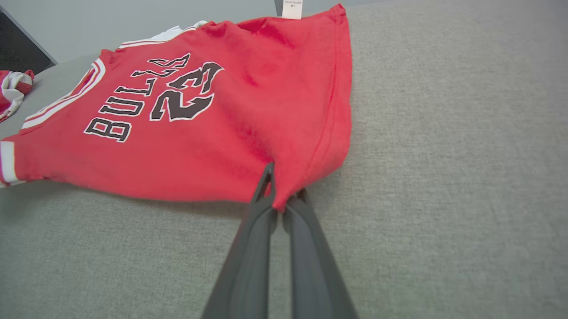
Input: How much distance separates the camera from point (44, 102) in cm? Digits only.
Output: 32.8
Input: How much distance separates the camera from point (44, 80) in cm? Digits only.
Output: 40.4
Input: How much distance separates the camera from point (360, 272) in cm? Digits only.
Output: 11.7
